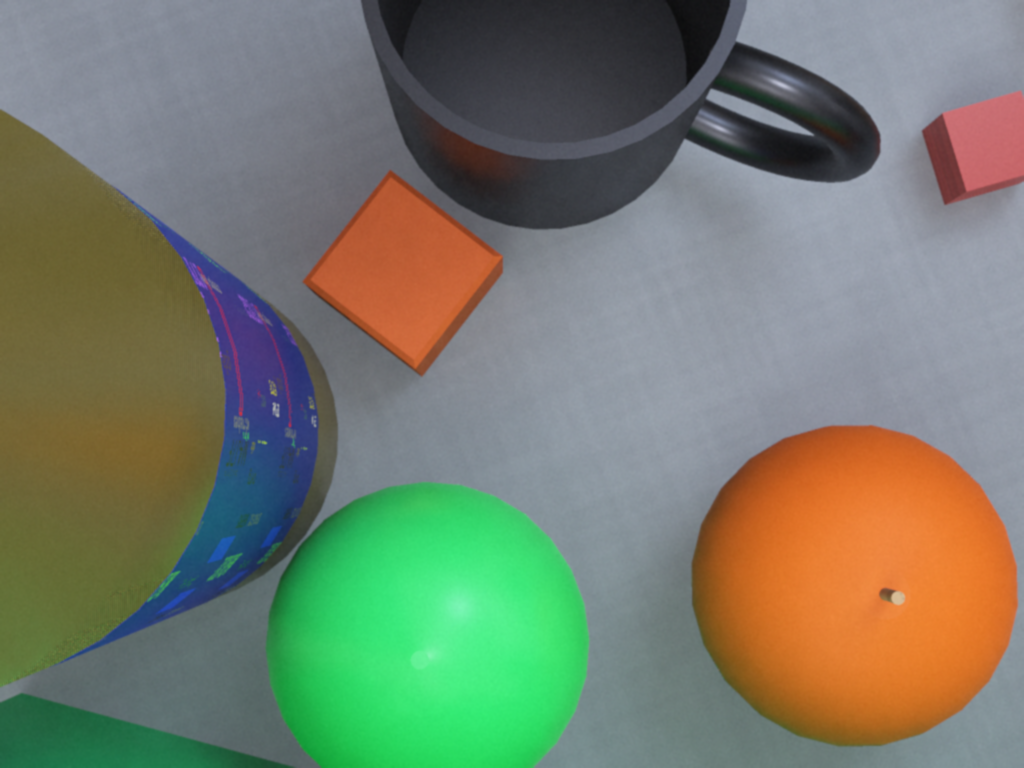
Taking depth into account, the mug at (596,94) and the block at (978,147) are 86 mm apart.
In this photo, of the mug at (596,94) and the ball at (427,634), the more distant one is the mug.
Comparing how far the block at (978,147) and the spot at pixel (336,674) are from the camera, the farther is the block at (978,147).
